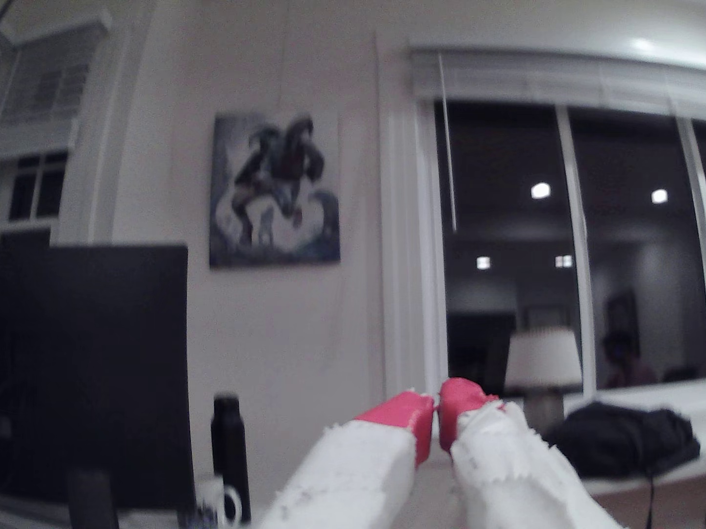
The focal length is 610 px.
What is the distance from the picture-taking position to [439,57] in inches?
56.44

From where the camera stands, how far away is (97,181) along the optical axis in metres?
1.41

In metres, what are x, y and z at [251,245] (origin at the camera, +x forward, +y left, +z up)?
(1.370, 0.231, 0.044)

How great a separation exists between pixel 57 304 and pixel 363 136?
3.041 feet

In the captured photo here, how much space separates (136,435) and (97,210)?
922mm

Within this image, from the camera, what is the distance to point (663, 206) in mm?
1403

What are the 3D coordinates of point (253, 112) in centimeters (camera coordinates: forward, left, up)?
(143.8, 24.8, 37.6)

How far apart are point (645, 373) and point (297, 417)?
0.84 m

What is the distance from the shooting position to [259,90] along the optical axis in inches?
57.16

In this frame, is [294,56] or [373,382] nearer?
[373,382]

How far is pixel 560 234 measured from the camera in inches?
54.79

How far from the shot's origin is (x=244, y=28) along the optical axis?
149.9 cm

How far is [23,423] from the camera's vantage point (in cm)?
61.2

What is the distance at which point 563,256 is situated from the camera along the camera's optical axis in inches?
54.36

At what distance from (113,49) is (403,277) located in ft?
3.42

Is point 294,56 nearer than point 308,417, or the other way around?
point 308,417

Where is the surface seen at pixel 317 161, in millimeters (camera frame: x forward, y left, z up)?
(1406, 83, 242)

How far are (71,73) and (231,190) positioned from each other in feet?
2.18

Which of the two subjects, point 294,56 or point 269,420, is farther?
point 294,56

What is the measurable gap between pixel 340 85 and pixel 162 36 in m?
0.55

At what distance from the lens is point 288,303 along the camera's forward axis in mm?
1342
